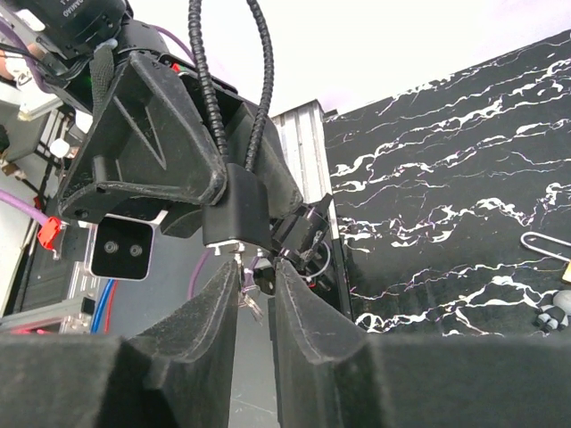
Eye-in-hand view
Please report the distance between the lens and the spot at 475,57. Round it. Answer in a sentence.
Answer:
From where the picture was taken, the spot at 475,57 is about 0.64 m away.
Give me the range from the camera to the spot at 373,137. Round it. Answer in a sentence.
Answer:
The camera is separated from the spot at 373,137 by 0.65 m.
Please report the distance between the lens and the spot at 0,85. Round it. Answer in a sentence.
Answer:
The spot at 0,85 appears at a camera distance of 2.24 m.
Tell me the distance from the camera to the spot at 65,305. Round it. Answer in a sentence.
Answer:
The range from the camera to the spot at 65,305 is 0.74 m.
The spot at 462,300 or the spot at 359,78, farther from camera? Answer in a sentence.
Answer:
Between the spot at 462,300 and the spot at 359,78, the one lying at greater depth is the spot at 359,78.
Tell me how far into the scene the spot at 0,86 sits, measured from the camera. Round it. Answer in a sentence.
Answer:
The spot at 0,86 sits 2.23 m from the camera.
